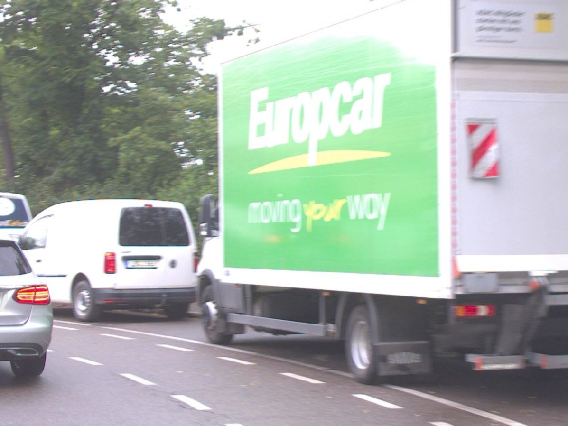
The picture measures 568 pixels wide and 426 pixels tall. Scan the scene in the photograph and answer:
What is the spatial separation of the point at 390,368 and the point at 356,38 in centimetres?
297

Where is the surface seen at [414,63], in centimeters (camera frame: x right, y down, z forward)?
(109, -124, 1353)

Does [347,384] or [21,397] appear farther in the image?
[347,384]

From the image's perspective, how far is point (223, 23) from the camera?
118ft

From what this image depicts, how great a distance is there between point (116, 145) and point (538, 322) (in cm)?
2185

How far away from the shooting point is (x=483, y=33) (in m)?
12.7

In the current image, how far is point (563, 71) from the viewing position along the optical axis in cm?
1284

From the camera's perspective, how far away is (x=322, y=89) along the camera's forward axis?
51.1 ft

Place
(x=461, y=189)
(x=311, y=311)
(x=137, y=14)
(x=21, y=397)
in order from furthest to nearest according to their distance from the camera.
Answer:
(x=137, y=14) > (x=311, y=311) > (x=21, y=397) > (x=461, y=189)

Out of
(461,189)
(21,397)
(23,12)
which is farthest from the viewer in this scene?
(23,12)

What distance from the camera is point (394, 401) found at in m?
13.5

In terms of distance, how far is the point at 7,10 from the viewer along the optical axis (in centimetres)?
2980

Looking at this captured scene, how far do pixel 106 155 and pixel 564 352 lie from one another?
67.5 ft

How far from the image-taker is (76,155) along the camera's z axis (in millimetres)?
34400

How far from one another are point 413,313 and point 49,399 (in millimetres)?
3292

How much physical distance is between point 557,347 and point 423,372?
1434mm

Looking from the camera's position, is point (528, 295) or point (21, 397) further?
point (21, 397)

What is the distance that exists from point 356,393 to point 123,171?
19.6 m

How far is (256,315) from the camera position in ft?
58.7

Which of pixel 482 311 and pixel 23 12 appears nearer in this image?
pixel 482 311

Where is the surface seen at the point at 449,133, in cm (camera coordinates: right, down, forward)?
(130, -63, 1275)

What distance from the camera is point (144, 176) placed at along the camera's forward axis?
32777 millimetres

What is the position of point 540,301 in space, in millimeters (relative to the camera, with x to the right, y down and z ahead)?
(2053, 706, 12953)
